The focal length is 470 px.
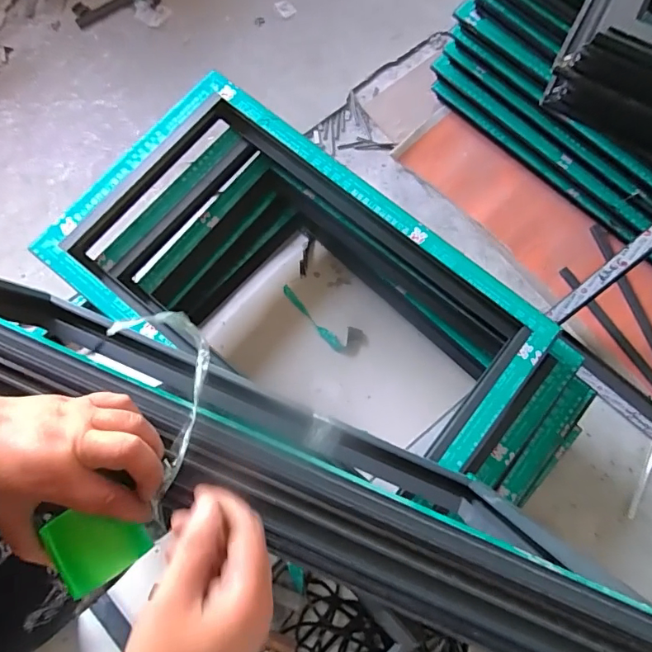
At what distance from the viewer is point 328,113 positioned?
155.7cm

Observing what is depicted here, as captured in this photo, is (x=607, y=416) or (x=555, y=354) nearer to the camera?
(x=555, y=354)

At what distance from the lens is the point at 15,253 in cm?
139.8

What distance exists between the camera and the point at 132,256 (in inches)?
42.74

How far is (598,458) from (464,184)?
0.903 m

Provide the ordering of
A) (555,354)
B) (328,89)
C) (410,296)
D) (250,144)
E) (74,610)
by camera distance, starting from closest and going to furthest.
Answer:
(74,610), (555,354), (250,144), (410,296), (328,89)

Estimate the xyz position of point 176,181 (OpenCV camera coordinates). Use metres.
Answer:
(-0.352, -0.340, 1.099)

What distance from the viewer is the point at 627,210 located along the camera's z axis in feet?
4.279

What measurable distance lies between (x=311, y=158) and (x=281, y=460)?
83.3 centimetres

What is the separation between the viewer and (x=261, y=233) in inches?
49.80

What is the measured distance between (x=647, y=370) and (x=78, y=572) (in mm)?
1504

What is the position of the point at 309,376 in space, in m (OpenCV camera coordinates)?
(-0.050, 0.149, 1.374)

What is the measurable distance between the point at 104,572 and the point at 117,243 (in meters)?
0.895

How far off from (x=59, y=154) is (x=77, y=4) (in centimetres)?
58.7

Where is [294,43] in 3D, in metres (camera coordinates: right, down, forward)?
(-0.108, -0.963, 1.595)

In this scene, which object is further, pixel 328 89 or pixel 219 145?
pixel 328 89

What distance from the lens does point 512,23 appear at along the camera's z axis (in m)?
1.156

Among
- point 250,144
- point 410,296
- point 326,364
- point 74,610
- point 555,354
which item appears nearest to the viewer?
point 74,610

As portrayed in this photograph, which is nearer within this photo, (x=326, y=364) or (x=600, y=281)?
(x=600, y=281)

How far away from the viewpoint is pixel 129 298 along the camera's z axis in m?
1.051

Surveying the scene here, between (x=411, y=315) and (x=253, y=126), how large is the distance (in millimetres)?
639

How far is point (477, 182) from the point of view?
1.467 metres

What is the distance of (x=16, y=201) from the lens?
4.628 feet
